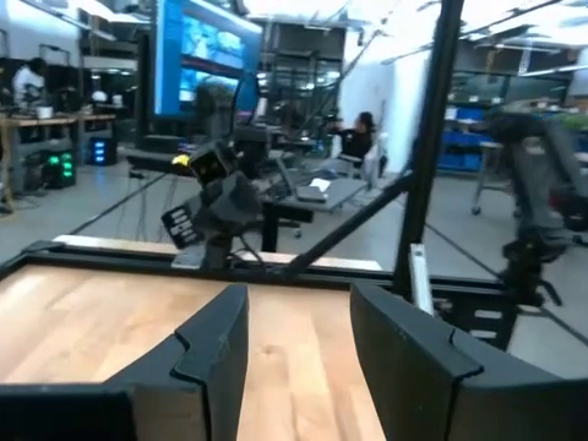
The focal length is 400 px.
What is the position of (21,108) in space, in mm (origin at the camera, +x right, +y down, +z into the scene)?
(-3041, -1253, 4149)

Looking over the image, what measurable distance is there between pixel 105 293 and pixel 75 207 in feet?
12.814

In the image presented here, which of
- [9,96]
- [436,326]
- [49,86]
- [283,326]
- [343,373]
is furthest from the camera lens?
[49,86]

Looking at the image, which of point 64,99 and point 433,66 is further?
point 64,99

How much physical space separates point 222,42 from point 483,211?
4.582 m

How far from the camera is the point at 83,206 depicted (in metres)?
4.022

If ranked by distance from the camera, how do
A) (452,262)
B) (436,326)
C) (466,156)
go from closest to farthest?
(436,326), (452,262), (466,156)

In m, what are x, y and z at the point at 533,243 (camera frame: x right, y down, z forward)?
(0.438, 0.042, 0.765)

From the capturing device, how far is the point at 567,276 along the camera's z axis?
3.549m

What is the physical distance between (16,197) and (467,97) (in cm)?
567.0

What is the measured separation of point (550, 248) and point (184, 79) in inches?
45.80

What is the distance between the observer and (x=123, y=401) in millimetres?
33

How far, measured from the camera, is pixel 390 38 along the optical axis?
16.329ft

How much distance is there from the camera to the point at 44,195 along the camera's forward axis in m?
4.283

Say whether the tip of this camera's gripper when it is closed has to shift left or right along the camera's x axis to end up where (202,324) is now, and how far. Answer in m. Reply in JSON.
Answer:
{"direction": "left", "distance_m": 0.018}

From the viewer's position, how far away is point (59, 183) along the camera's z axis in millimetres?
4507

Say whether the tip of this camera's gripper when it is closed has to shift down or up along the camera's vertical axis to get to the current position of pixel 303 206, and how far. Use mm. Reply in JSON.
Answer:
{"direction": "up", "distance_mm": 61}

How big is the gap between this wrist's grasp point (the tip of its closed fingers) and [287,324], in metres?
0.540

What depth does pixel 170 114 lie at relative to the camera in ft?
4.337

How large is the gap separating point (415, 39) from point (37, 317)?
525.7 centimetres

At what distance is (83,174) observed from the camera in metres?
5.089

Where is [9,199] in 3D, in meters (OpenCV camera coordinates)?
(-2.857, -0.216, 3.713)

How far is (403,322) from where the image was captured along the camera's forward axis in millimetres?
78

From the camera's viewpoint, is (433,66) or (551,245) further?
(551,245)

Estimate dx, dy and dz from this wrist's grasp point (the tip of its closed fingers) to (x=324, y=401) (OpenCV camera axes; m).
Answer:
(0.034, 0.192, 0.356)

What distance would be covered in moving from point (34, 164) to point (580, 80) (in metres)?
6.513

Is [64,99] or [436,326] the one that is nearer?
[436,326]
